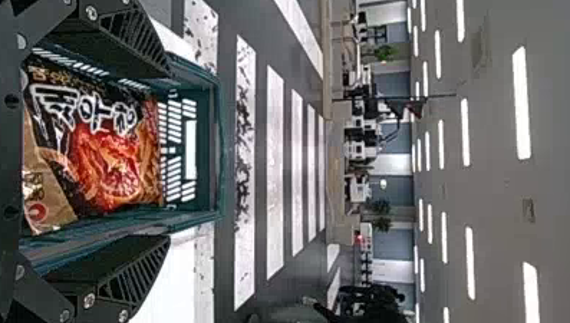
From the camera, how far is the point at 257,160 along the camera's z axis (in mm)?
3003

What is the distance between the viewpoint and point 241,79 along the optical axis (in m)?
2.67

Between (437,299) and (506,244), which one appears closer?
(506,244)

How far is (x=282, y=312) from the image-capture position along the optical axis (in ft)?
11.93

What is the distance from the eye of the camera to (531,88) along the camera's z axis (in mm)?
3333

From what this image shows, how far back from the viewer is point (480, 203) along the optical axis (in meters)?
5.14

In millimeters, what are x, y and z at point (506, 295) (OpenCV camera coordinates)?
(2909, 1762, 4111)

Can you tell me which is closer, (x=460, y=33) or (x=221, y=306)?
(x=221, y=306)

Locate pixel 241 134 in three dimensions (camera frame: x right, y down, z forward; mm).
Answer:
(-368, -233, 2654)

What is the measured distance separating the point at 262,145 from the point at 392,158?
37.506 feet

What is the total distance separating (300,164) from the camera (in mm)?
4585

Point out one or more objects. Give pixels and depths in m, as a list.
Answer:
- basket [214, 151]: 0.445 m
- snack bag [111, 151]: 0.370 m

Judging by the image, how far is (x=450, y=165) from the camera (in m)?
7.20

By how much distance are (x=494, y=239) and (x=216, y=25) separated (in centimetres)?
468.8

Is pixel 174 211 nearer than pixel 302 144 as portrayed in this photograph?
Yes

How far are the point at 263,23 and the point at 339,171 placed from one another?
16.390 ft

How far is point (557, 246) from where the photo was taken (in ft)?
9.60

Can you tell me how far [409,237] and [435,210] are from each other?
4.46 metres
